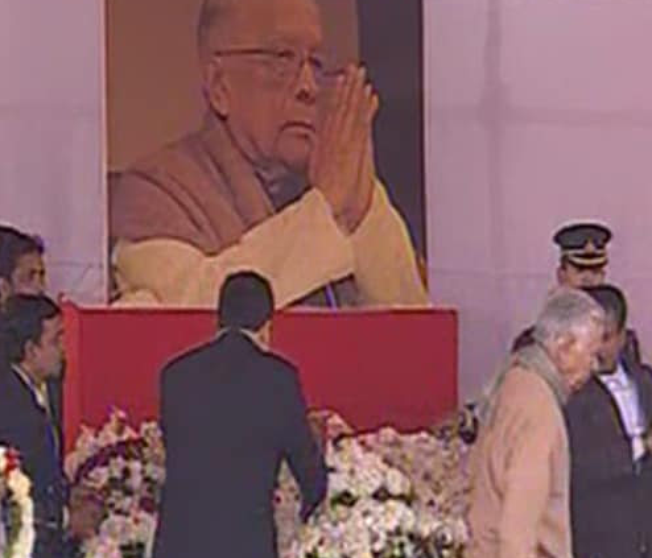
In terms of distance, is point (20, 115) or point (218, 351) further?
point (20, 115)

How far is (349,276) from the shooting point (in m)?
20.3

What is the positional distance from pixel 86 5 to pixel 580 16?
2046 millimetres

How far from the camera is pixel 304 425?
15.1 meters

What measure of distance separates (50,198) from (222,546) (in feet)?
15.8

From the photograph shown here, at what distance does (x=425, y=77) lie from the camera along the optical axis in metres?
20.7

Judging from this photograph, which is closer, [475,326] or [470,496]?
[470,496]

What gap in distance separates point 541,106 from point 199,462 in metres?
6.10

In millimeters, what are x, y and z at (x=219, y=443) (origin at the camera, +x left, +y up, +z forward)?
(285, -443, 14933)

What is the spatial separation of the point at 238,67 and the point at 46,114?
3.15ft

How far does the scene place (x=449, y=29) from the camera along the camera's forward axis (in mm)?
20764

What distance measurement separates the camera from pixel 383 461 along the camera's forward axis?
16.2 m

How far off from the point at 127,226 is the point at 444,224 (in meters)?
1.42

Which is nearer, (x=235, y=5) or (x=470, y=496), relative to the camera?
(x=470, y=496)

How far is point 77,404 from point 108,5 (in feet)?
9.26

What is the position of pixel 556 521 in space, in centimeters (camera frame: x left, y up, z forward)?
(-59, -62, 1421)

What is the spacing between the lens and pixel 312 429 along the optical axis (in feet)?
52.5

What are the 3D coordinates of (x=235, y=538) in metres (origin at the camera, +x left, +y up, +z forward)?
(0.24, -0.70, 15.00)

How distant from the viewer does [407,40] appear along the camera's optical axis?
2060 cm

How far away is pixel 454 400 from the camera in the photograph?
19355 millimetres

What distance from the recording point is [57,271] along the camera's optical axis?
19.6m
